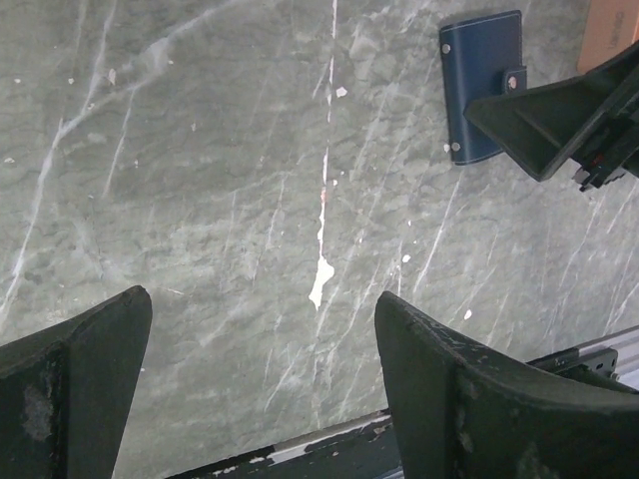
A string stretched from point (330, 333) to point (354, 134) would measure 147 millimeters.
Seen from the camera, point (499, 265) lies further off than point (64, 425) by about 346 millimeters.
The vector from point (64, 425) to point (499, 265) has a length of 412 millimeters.
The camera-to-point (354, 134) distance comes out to 304 millimeters.
